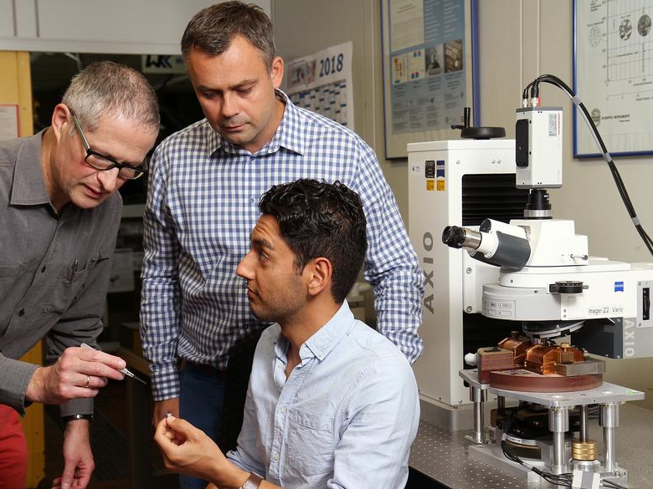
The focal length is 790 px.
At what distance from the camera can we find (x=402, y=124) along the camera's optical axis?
3.34m

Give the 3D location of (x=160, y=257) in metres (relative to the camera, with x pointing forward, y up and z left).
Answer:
(2.03, -0.03, 0.43)

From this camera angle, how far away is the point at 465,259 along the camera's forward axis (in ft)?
6.79

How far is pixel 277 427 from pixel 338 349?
0.19 m

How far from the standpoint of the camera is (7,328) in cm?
186

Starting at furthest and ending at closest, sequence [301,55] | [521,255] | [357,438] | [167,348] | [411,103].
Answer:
[301,55] > [411,103] > [167,348] > [521,255] > [357,438]

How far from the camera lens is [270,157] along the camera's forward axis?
186 centimetres

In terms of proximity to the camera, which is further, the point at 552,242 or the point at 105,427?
the point at 105,427

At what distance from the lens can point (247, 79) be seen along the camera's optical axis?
1707mm

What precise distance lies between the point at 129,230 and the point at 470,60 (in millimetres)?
3463

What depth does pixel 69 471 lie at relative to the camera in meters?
1.89

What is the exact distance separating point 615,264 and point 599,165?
0.64 m

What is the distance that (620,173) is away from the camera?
87.1 inches

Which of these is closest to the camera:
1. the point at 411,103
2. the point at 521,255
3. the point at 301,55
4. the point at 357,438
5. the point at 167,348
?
the point at 357,438

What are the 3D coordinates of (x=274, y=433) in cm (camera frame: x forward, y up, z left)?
(154, -37, 10)

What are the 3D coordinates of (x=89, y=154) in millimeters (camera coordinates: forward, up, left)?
(1628, 187, 488)

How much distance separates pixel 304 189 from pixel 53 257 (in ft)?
2.33

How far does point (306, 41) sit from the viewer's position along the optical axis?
14.0 feet

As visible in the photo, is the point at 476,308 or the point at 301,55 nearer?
the point at 476,308

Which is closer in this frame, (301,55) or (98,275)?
(98,275)

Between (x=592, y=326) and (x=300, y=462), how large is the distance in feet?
2.46

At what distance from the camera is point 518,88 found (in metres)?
2.57

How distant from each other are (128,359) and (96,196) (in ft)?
6.06
